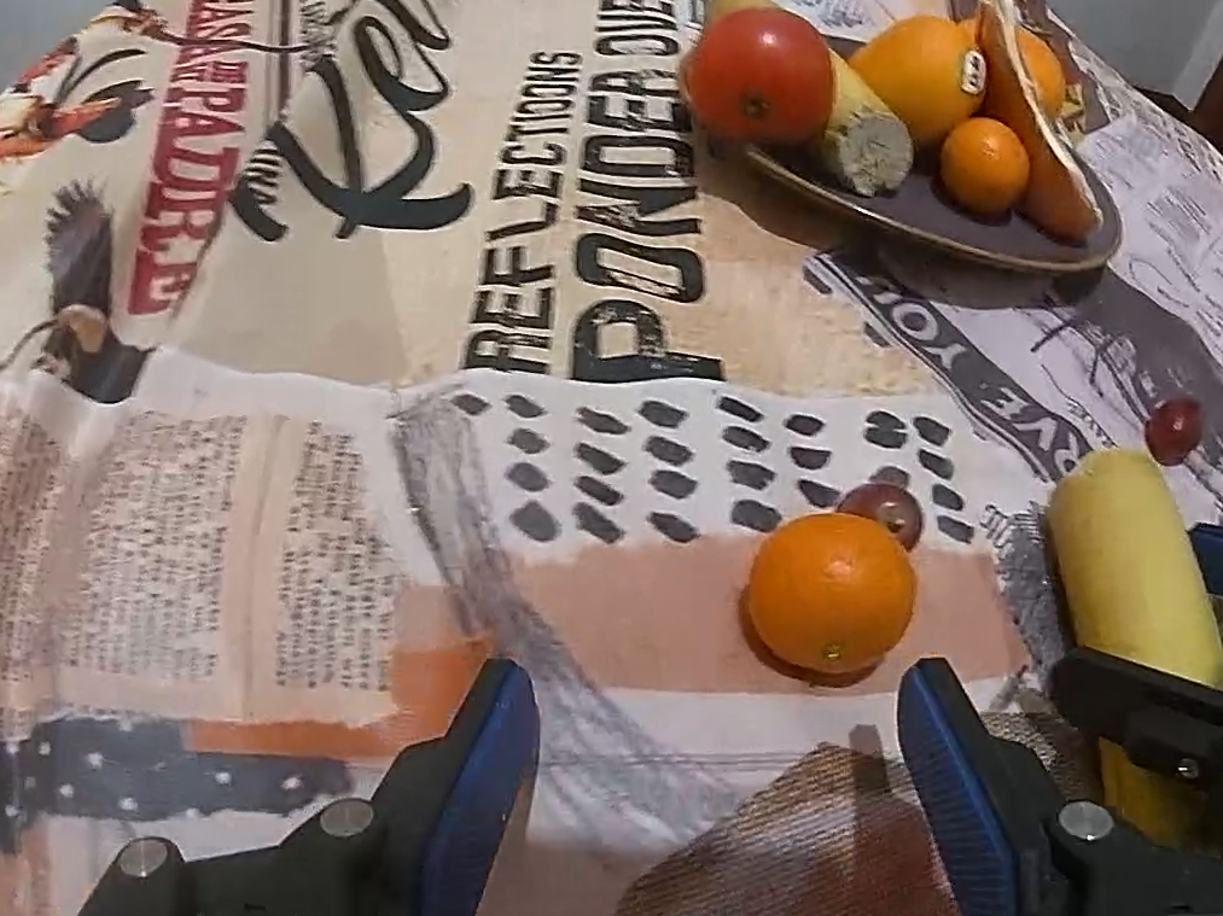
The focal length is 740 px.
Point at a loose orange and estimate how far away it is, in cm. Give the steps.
Position in the image: (832, 594)
Edge pixels: (747, 575), (913, 618)
Size in the image = √((913 − 747)² + (618 − 575)²) = 171 px
True size ≈ 3.4 cm
Distance = focal length × true size / size in the image = 740 × 3.4 / 171 = 14.7 cm
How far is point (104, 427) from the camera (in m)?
0.144
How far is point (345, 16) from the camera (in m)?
0.251
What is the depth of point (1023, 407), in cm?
21.4
